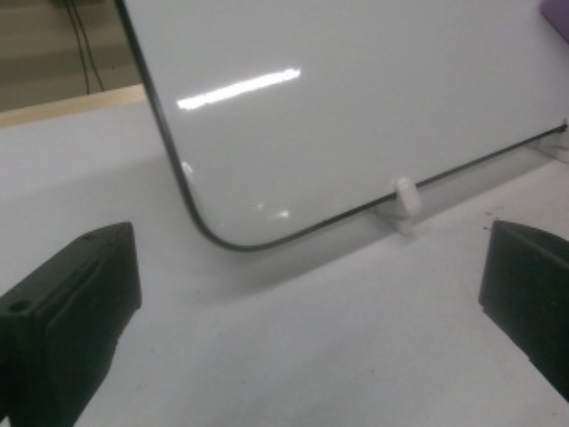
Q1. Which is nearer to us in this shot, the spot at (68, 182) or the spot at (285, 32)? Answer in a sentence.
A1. Depth-wise, of the spot at (68, 182) and the spot at (285, 32), the nearer is the spot at (285, 32).

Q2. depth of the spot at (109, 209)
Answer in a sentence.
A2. The image puts the spot at (109, 209) at a depth of 10.0 inches.

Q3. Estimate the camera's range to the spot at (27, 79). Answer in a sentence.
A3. In camera coordinates, the spot at (27, 79) has a depth of 44.1 inches.

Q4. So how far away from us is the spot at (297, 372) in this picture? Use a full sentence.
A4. The distance from the camera to the spot at (297, 372) comes out to 6.9 inches.

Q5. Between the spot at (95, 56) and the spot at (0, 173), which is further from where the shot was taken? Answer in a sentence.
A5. Seen from the camera, of the spot at (0, 173) and the spot at (95, 56) the further one is the spot at (95, 56).

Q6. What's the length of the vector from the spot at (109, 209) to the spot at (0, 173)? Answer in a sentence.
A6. From the spot at (109, 209) to the spot at (0, 173) it is 4.1 inches.

